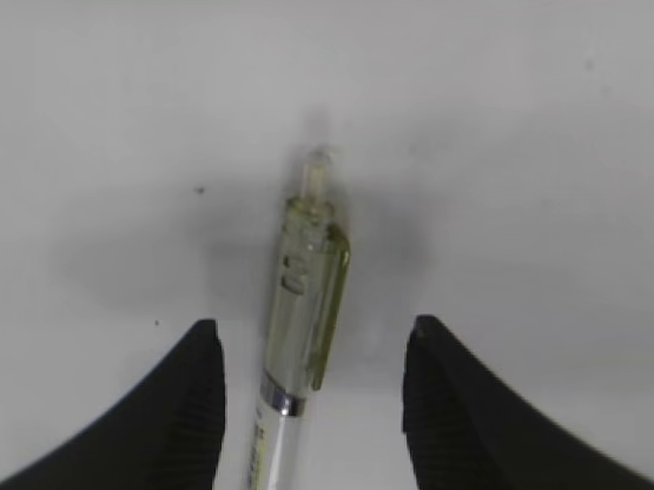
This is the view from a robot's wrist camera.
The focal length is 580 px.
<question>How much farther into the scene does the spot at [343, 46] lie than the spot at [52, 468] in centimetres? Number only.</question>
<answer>4.5</answer>
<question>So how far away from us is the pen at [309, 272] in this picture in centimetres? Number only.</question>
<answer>12.7</answer>
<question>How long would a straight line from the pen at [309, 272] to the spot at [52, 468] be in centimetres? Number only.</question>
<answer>6.6</answer>
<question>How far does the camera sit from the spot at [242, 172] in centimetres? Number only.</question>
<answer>12.8</answer>
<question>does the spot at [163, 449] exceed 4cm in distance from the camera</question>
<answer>Yes.</answer>
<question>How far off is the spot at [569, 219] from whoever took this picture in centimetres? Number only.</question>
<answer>12.9</answer>
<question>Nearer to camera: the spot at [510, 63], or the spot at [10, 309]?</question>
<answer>spot at [510, 63]</answer>
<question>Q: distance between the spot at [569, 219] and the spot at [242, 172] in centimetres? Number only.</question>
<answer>7.3</answer>
